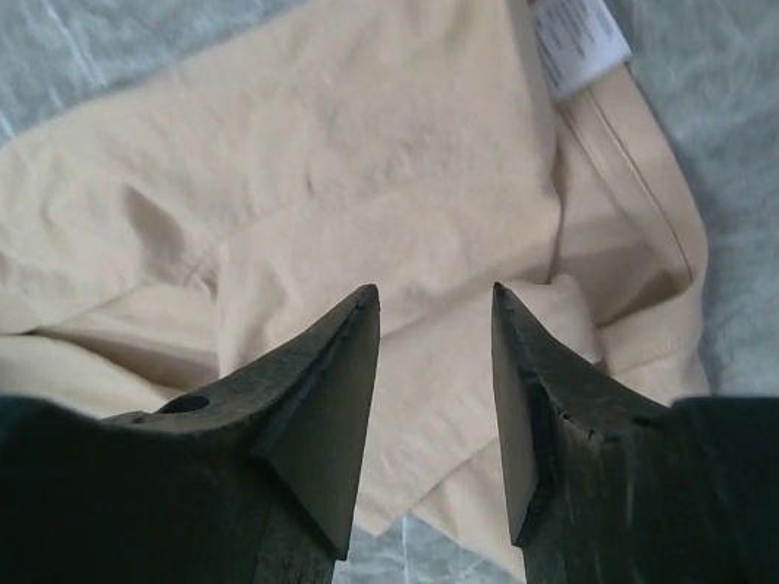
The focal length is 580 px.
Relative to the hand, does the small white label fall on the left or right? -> right
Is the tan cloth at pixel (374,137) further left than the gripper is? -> Yes.
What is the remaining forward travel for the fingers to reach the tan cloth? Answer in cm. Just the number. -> 10.2
